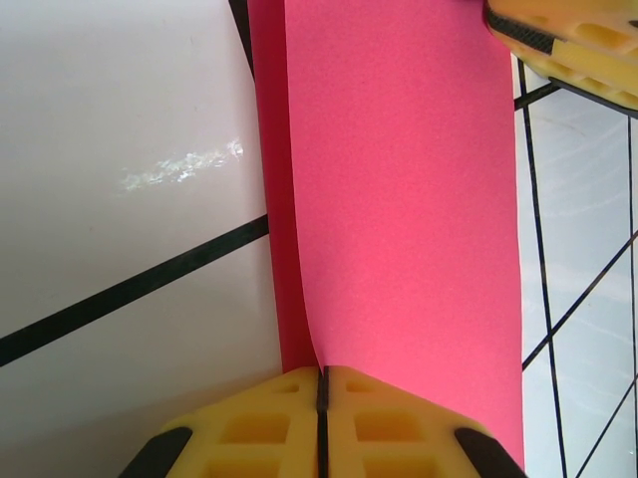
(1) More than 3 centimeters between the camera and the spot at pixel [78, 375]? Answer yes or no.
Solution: yes
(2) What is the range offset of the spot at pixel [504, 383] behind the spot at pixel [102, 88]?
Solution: approx. 8.3 centimeters
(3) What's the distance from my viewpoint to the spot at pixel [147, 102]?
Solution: approx. 6.7 centimeters
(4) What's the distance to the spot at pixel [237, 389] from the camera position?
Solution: approx. 8.3 centimeters
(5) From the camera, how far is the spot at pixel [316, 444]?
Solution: approx. 6.1 centimeters
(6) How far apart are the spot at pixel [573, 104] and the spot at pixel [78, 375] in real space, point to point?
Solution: approx. 19.0 centimeters
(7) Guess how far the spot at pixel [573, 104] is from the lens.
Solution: approx. 16.0 centimeters
